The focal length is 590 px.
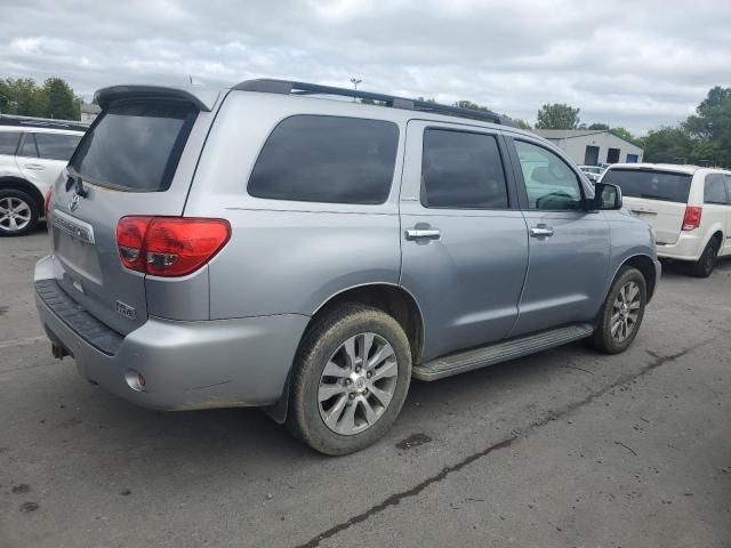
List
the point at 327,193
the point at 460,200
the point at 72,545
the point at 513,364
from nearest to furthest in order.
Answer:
1. the point at 72,545
2. the point at 327,193
3. the point at 460,200
4. the point at 513,364

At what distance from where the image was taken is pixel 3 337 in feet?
15.3

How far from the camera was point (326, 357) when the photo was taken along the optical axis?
9.57ft

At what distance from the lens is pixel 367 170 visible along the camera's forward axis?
3.14m

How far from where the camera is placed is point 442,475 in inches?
120

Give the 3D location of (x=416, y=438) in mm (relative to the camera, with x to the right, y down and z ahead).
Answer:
(295, 957, 3416)

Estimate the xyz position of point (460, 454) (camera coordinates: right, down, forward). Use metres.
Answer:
(0.53, 1.00, 3.26)

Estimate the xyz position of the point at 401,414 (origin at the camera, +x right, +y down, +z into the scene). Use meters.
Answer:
(0.23, 0.89, 3.71)

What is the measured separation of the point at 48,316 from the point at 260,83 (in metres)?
1.71

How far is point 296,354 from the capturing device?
9.48 ft

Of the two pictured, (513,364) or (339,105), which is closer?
(339,105)

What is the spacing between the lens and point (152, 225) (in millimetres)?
2508

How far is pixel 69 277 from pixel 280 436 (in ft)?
4.79

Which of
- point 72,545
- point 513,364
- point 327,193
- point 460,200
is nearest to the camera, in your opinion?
point 72,545

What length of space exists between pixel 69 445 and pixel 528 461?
2461mm

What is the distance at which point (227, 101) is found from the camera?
2699 mm

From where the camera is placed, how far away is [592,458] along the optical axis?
10.9 feet

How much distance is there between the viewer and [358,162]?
3.11m

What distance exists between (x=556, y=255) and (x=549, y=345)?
65 centimetres

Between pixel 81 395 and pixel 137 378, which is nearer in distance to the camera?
pixel 137 378

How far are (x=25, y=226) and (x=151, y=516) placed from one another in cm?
794

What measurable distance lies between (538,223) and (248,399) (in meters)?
2.32

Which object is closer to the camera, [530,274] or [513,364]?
[530,274]
